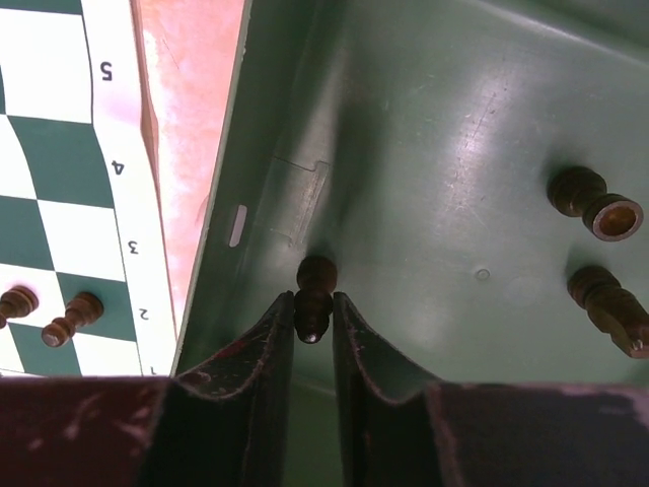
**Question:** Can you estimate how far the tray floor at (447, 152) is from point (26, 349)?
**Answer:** 0.24 m.

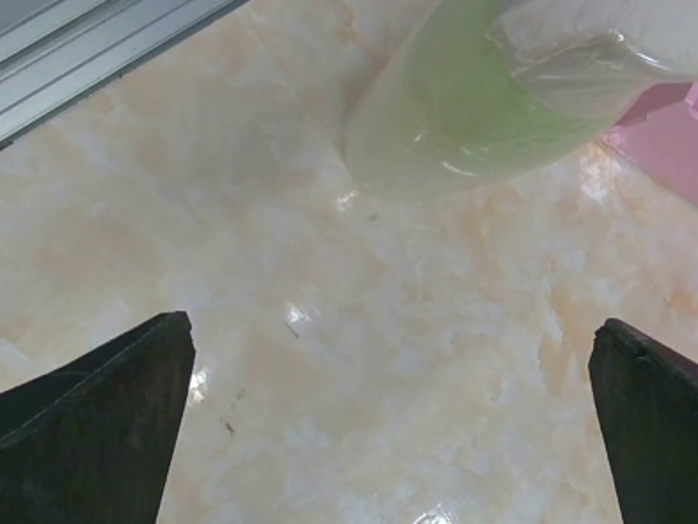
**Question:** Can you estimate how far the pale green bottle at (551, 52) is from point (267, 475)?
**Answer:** 0.23 m.

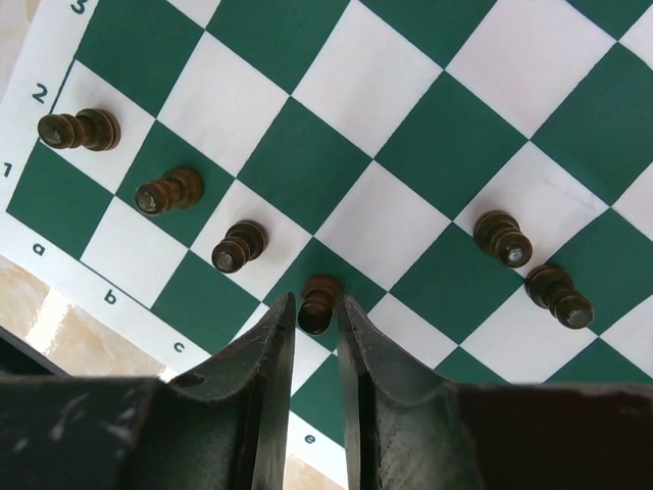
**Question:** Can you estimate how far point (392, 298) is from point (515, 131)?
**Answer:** 0.07 m.

